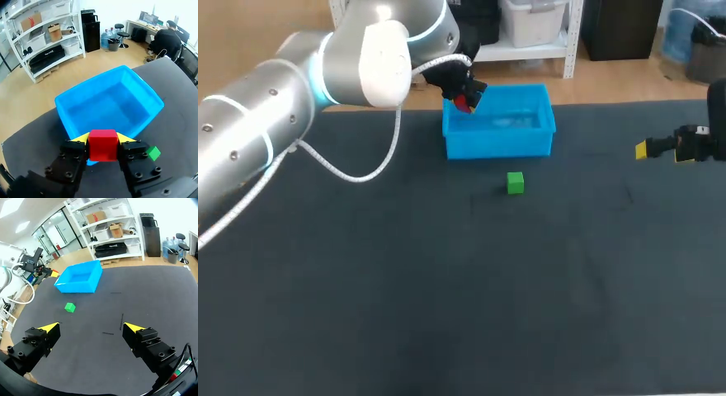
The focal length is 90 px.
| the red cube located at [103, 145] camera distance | 0.08m. |
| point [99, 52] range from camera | 1.68m. |
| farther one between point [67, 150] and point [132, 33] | Point [132, 33]. |
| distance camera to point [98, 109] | 0.25m. |
